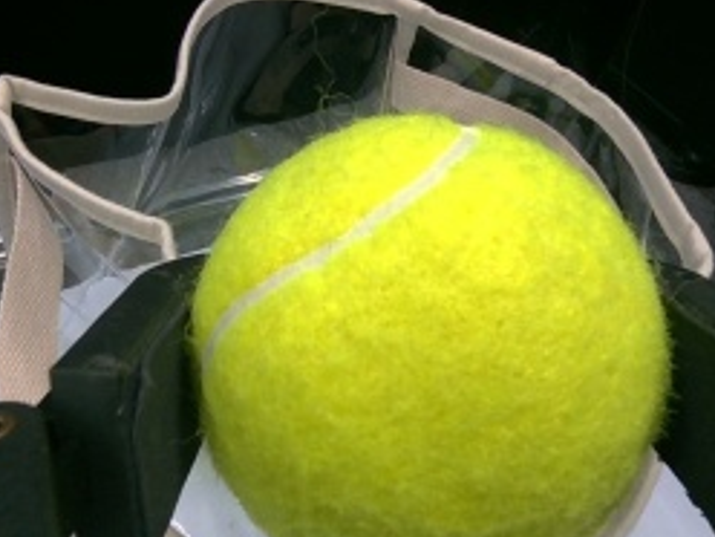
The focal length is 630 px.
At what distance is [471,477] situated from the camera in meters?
0.069

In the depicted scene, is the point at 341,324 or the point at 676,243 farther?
the point at 676,243

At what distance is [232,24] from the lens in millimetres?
287

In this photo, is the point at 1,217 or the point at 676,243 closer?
the point at 676,243

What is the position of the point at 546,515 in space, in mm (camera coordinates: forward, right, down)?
(71, 22, 28)

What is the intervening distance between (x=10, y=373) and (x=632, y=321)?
0.215 m

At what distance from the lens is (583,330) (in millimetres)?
69

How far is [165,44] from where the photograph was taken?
1160 mm

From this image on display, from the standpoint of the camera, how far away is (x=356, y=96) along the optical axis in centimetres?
33.0

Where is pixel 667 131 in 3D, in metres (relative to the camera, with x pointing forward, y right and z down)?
(1.579, 0.790, -0.350)

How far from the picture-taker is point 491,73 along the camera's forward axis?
28.2cm

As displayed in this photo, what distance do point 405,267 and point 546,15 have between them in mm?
1523

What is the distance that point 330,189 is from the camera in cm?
7.3

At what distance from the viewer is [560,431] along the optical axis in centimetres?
6.9

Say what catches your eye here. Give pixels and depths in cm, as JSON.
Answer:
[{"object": "ball", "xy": [431, 347], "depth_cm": 6.6}]

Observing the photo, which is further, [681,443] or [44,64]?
[44,64]

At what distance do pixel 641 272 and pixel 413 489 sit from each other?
3.8 cm
